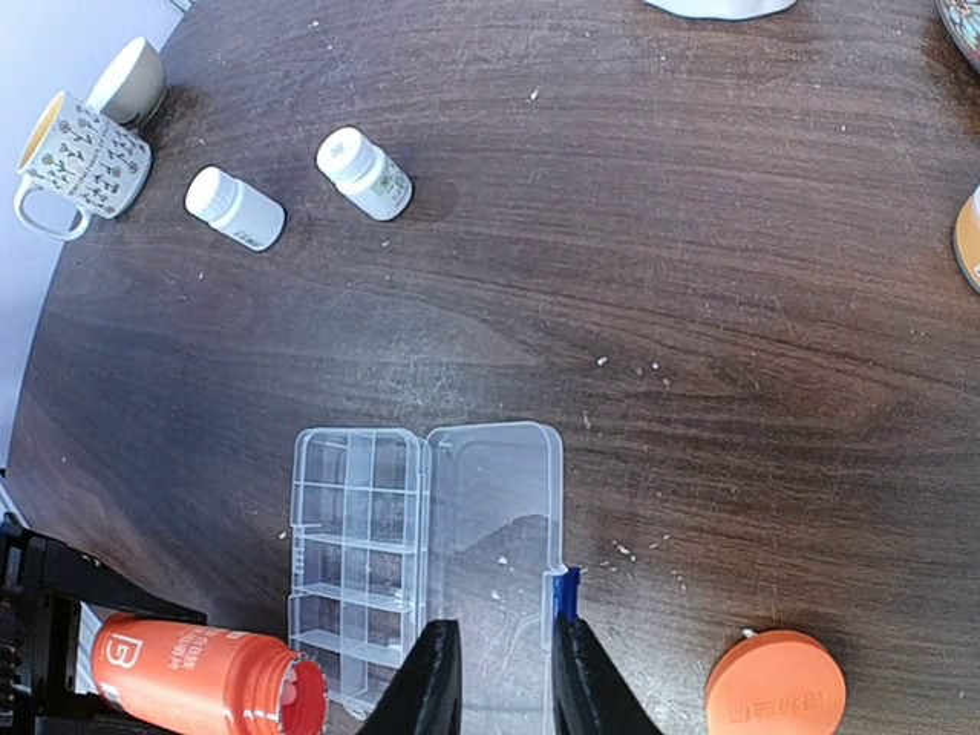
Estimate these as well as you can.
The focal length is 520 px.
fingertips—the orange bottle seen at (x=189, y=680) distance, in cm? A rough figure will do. 15 cm
